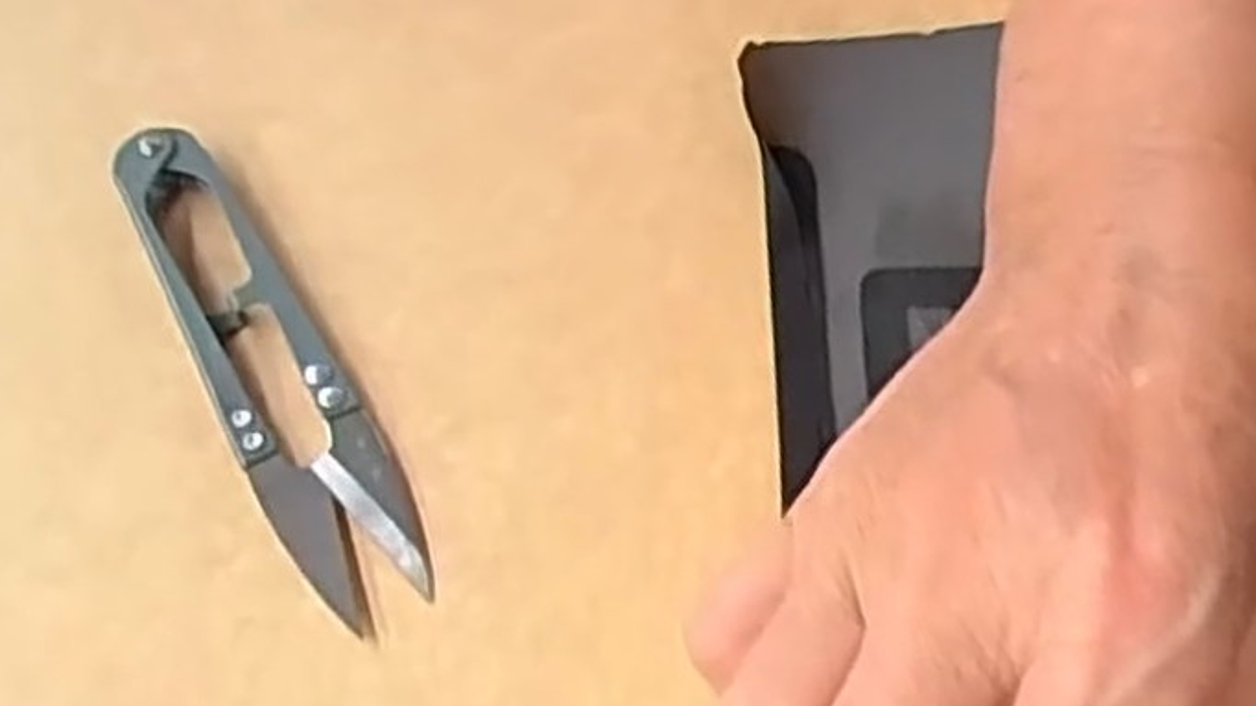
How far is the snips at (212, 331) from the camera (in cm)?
25.6
